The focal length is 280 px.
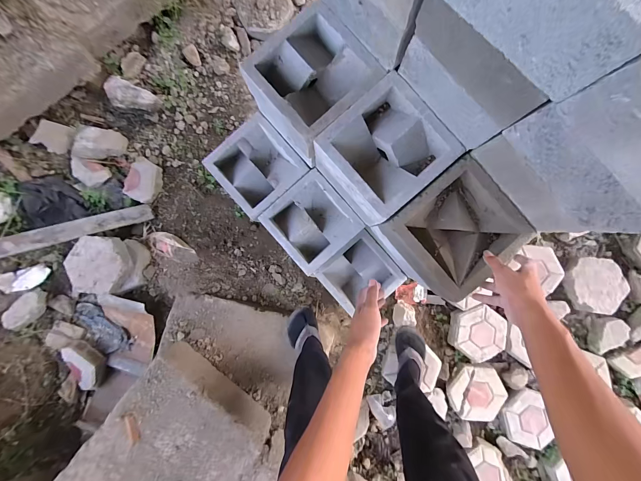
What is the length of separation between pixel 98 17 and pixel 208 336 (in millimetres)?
1094

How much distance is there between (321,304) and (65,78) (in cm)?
118.9

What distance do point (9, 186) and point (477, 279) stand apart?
1549 mm

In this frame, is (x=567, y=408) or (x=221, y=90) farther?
(x=221, y=90)

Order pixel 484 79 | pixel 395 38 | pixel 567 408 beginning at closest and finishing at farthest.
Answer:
pixel 567 408
pixel 484 79
pixel 395 38

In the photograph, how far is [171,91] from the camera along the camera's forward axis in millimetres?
1110

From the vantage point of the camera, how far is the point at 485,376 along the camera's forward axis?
3.568 feet

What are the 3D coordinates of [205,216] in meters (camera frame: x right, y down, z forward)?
(-0.452, -0.093, 1.121)

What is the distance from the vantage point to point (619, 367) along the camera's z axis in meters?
1.050

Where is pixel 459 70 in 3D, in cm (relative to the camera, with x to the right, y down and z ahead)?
(19.6, -23.9, 40.1)

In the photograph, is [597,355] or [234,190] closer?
[234,190]

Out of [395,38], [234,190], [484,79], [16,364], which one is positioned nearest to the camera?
[484,79]

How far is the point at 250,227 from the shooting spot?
1132 millimetres

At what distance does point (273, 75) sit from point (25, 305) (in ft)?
4.060

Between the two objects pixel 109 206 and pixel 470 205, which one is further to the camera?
pixel 109 206

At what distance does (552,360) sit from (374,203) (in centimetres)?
33.2

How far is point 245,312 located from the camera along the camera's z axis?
3.341 feet

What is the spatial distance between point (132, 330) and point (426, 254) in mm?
1110

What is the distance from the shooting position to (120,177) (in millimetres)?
1131

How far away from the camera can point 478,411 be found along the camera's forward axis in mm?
1083

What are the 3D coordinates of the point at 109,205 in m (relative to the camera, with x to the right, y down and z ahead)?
(-0.823, -0.134, 1.108)

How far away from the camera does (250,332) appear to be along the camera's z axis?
1025mm

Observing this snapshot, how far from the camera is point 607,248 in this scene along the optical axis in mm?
1089
